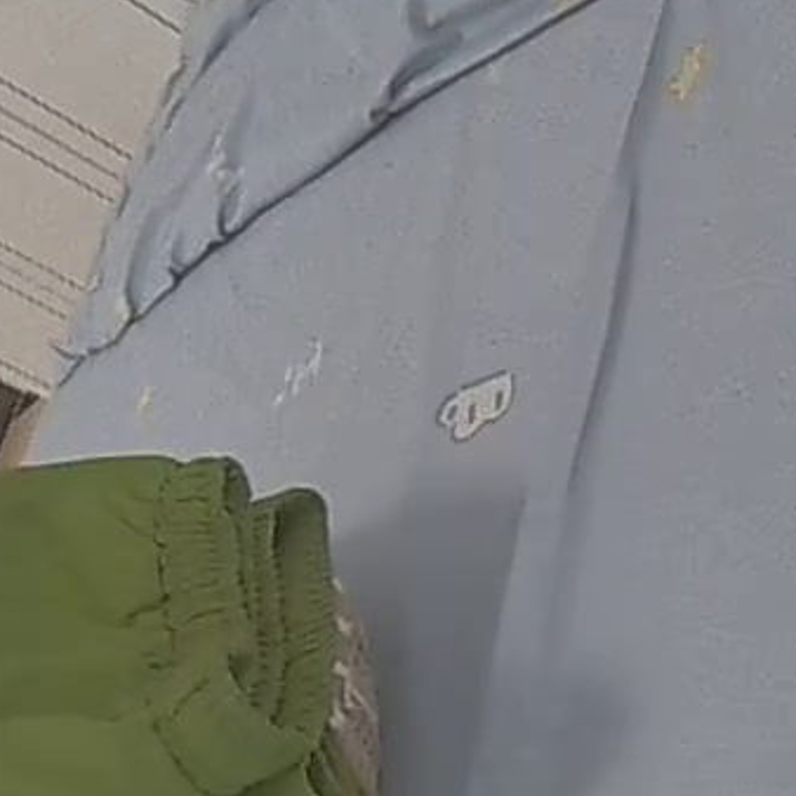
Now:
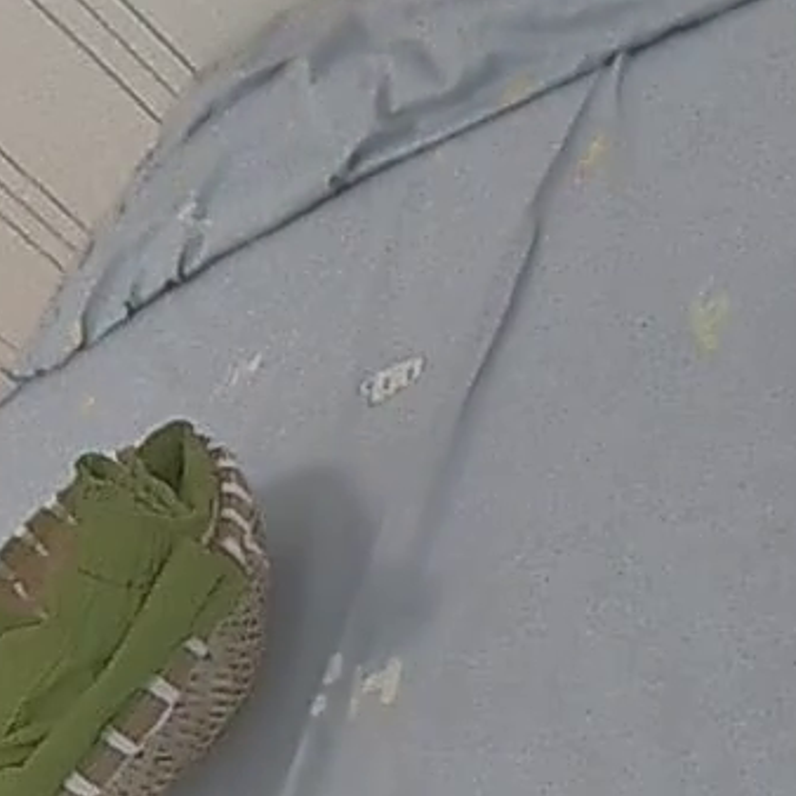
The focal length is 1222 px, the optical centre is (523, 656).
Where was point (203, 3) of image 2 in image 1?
out of view
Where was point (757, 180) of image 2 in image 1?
out of view
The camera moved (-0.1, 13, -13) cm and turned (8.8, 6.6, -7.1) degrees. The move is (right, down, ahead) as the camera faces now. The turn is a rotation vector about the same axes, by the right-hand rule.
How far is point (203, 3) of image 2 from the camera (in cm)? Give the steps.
In image 1: out of view, so can't triangulate
Depth by eye ≈ 146.6 cm
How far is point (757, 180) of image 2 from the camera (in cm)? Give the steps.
In image 1: out of view, so can't triangulate
Depth by eye ≈ 59.0 cm
